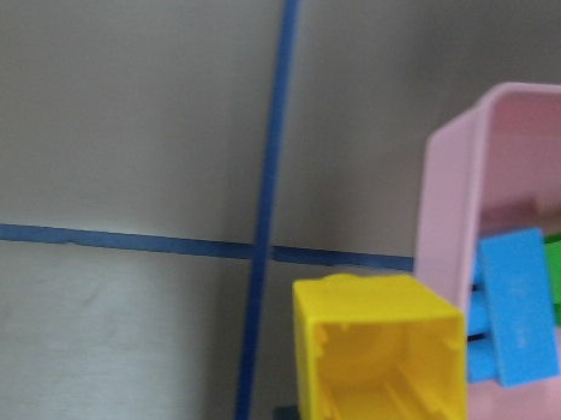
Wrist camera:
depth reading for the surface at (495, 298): 13.2 inches
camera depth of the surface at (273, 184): 14.3 inches
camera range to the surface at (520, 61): 14.6 inches
